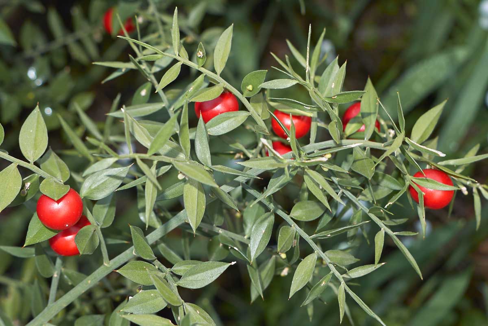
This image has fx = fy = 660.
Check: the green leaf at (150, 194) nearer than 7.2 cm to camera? No
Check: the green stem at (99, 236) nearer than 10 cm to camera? No
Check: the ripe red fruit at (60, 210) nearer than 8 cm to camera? No
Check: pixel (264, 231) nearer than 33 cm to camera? Yes
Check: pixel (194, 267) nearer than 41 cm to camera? Yes
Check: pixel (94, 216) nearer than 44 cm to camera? Yes
